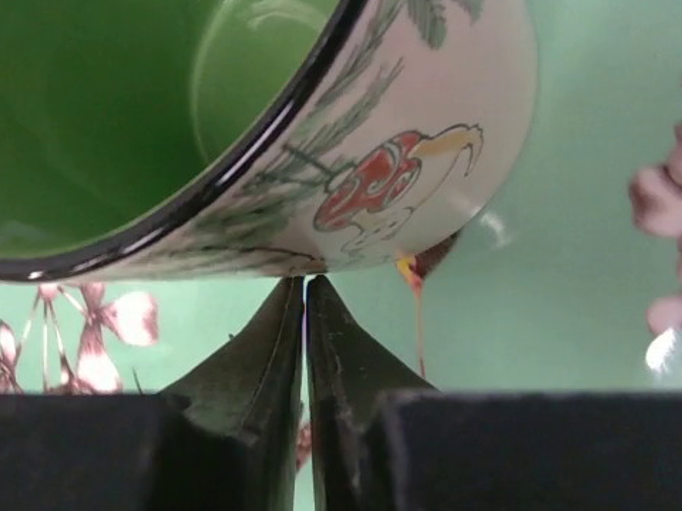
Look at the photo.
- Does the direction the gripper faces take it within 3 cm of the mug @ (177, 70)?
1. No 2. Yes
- 1. No
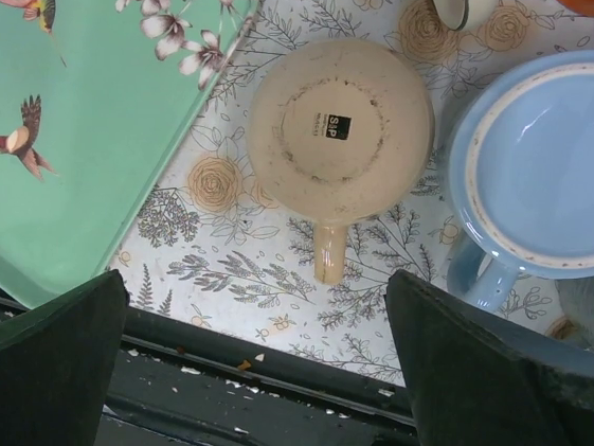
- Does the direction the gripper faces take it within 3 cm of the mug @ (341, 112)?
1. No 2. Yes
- 1. No
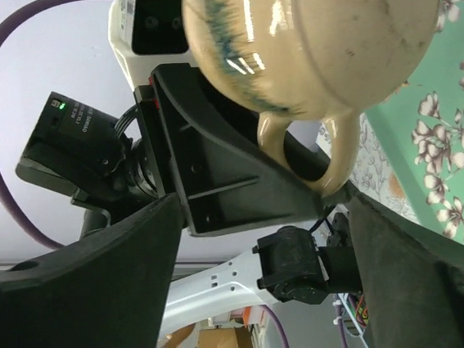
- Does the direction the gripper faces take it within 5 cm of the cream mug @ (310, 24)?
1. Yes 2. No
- 2. No
